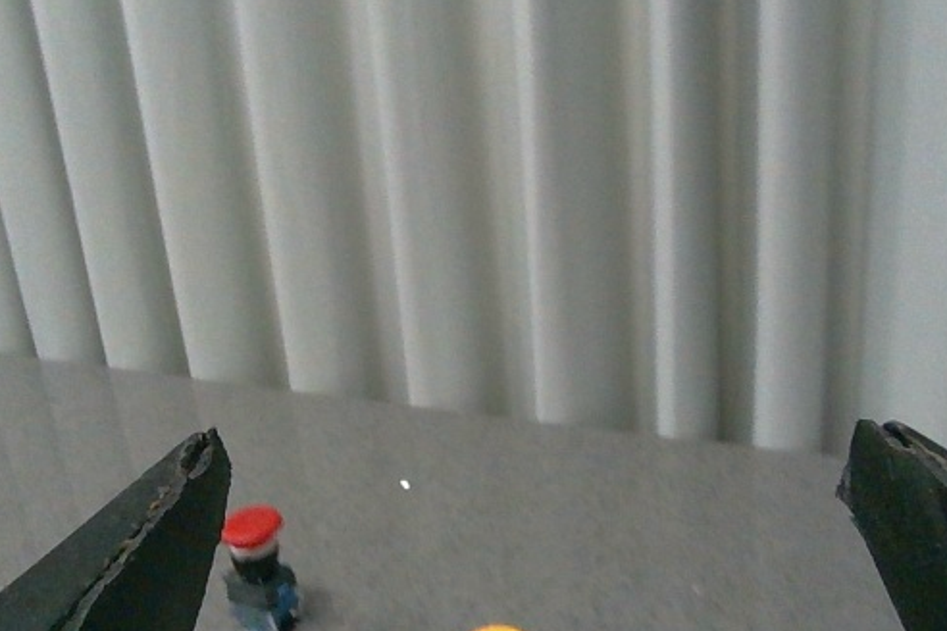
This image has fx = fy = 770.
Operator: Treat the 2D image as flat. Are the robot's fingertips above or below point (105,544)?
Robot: Above
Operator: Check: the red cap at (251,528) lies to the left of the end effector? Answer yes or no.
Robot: Yes
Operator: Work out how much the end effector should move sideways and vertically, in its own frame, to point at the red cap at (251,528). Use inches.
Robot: left by 4.9, down by 10.8
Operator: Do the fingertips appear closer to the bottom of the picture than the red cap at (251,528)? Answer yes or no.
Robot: No
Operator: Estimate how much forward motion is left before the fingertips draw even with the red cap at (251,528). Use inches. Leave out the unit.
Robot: 9.1
